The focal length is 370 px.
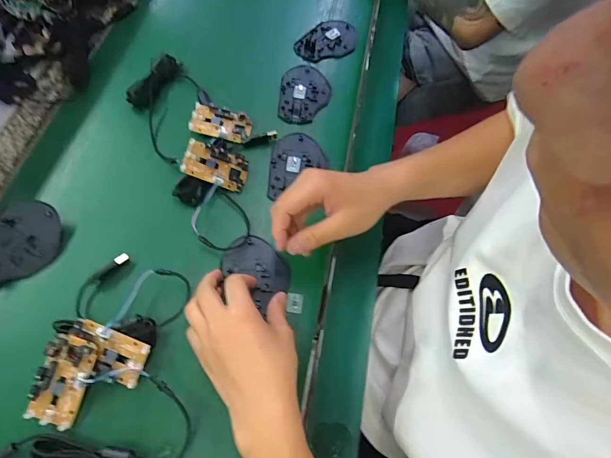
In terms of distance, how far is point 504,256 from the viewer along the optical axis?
30.7 cm

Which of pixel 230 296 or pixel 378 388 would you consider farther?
pixel 378 388

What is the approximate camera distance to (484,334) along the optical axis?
1.047 ft

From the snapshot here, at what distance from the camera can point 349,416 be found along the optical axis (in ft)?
1.215

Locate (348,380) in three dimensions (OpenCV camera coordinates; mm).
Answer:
(44, 159, 394)

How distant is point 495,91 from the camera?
2.874ft

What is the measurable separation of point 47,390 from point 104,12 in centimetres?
56.4

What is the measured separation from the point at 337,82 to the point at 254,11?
340mm

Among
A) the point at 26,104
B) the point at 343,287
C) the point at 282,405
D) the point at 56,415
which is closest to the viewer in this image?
the point at 282,405

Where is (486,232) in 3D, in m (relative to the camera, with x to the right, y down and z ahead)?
(0.154, 0.003, 0.330)

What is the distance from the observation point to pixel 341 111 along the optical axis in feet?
1.786

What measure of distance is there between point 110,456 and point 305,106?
1.527 ft

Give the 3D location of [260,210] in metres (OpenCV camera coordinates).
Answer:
(-0.057, -0.022, 0.458)

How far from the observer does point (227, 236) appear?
0.456m

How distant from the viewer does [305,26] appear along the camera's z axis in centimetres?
84.2

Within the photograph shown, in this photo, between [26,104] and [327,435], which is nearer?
[327,435]

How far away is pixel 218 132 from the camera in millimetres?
486

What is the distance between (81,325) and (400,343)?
0.374 m

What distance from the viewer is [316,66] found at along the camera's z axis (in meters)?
0.572

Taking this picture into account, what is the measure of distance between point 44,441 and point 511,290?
0.416m

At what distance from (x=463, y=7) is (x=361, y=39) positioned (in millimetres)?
157

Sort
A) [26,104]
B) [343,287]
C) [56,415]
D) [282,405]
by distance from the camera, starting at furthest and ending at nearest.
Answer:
1. [26,104]
2. [343,287]
3. [56,415]
4. [282,405]

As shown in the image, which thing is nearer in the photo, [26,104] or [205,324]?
[205,324]
